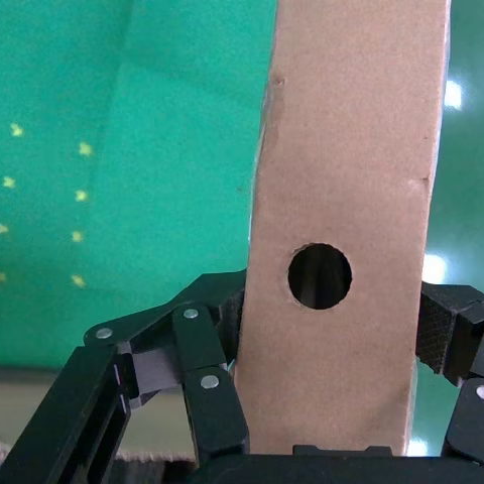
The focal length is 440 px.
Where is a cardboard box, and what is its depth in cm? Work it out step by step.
Position in the image: (325, 378)
Edge pixels: (253, 216), (426, 233)
Span in pixels = √((426 − 253)² + (233 − 216)²) = 174 px
Physical span ≈ 4.8 cm
Depth = focal length × physical span ÷ span in pixels = 440 × 4.8 ÷ 174 = 12.1 cm
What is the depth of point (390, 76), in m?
0.123
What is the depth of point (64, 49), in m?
0.521
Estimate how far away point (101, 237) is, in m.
0.527
